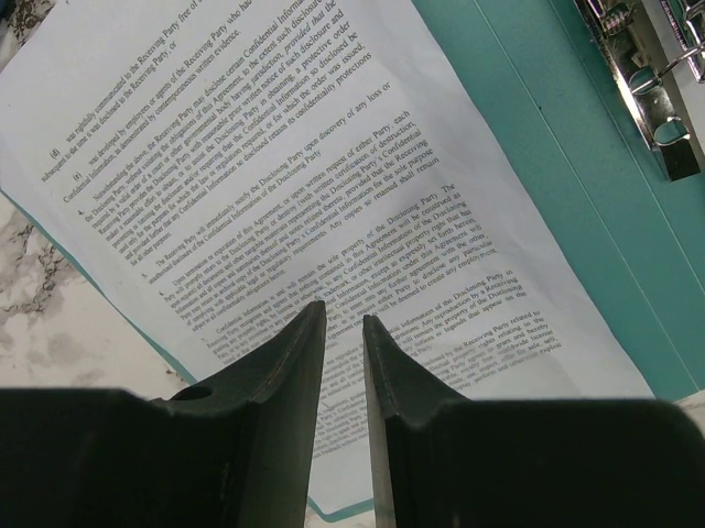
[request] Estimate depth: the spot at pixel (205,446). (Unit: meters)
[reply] The depth of the spot at pixel (205,446) is 0.046 metres.
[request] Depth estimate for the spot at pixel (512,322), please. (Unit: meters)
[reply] By my estimate, the spot at pixel (512,322) is 0.205 metres from the camera.
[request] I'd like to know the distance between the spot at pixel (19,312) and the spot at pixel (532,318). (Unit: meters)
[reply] Between the spot at pixel (19,312) and the spot at pixel (532,318), the distance is 0.292 metres.
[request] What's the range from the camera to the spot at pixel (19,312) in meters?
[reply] The depth of the spot at pixel (19,312) is 0.258 metres.
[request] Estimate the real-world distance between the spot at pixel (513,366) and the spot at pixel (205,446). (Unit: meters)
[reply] From the spot at pixel (513,366) to the spot at pixel (205,446) it is 0.197 metres.
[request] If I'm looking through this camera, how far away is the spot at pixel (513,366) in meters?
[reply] The spot at pixel (513,366) appears at a camera distance of 0.215 metres.
